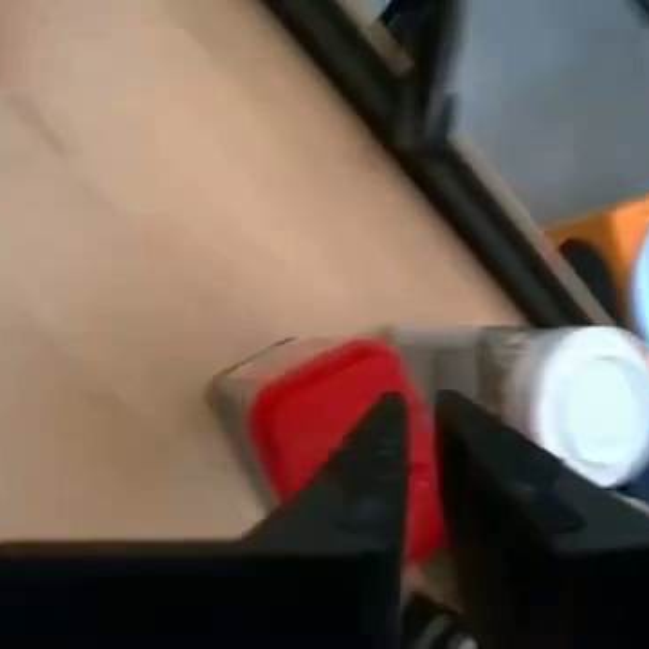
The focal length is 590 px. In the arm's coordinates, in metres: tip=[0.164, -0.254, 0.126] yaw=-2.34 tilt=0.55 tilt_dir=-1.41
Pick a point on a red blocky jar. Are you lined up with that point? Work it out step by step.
Red blocky jar: pixel (321, 419)
Where the gripper would land: (325, 406)
Error right in the image ≈ -0.001 m
Error up in the image ≈ -0.003 m
Image right, in the arm's axes = (cos(yaw), sin(yaw)) = (cos(-2.34), sin(-2.34)) = (-0.696, -0.718)
Image up, in the arm's axes = (-sin(yaw), cos(yaw)) = (0.718, -0.696)
Move = error right × image right + error up × image up = -0.001 × (-0.696, -0.718) + (-0.003) × (0.718, -0.696) = (-0.001, 0.003) m
Target = tip + move = (0.164, -0.254) + (-0.001, 0.003) = (0.163, -0.251) m
Length of the move = √((-0.001)² + 0.003²) = 0.003 m
Lined up (within 0.02 m)? 0.003 < 0.02, so yes
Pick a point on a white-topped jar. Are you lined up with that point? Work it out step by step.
White-topped jar: pixel (595, 404)
Where the gripper would land: (325, 406)
Error right in the image ≈ 0.069 m
Error up in the image ≈ 0.002 m
Image right, in the arm's axes = (cos(yaw), sin(yaw)) = (cos(-2.34), sin(-2.34)) = (-0.696, -0.718)
Image up, in the arm's axes = (-sin(yaw), cos(yaw)) = (0.718, -0.696)
Move = error right × image right + error up × image up = 0.069 × (-0.696, -0.718) + 0.002 × (0.718, -0.696) = (-0.047, -0.051) m
Target = tip + move = (0.164, -0.254) + (-0.047, -0.051) = (0.117, -0.305) m
Length of the move = √((-0.047)² + (-0.051)²) = 0.069 m
Lined up (within 0.02 m)? 0.069 ≥ 0.02, so no
